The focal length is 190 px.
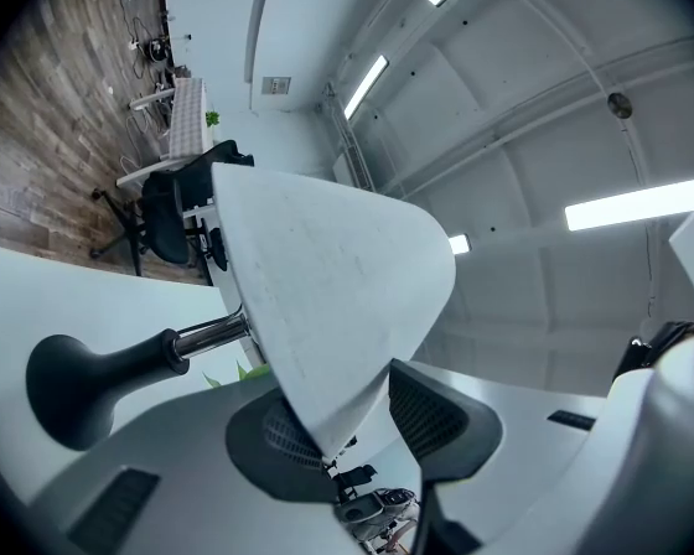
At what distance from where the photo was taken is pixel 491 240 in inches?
84.34

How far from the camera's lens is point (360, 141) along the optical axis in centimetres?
338.7

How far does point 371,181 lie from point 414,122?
1.222 meters

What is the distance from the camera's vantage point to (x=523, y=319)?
6.730ft

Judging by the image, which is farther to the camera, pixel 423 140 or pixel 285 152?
pixel 285 152

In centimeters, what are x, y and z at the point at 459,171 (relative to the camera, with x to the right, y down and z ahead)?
(155.4, -148.5, 213.2)

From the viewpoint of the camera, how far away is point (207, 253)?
8.275 feet

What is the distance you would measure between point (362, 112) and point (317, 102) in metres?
1.425

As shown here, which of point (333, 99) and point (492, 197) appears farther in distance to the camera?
point (333, 99)

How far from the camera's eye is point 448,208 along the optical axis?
8.310 feet

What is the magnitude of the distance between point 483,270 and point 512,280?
451mm

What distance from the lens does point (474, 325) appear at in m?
2.877

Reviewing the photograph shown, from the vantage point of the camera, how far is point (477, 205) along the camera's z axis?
211.4cm

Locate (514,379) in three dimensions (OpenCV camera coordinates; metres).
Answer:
(2.874, 1.842, 2.332)

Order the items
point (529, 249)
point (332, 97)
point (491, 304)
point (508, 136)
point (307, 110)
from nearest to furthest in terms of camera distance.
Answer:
1. point (508, 136)
2. point (529, 249)
3. point (491, 304)
4. point (332, 97)
5. point (307, 110)

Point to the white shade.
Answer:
(333, 284)

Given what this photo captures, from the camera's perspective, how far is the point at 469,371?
10.529 ft

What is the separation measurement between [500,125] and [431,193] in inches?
55.48
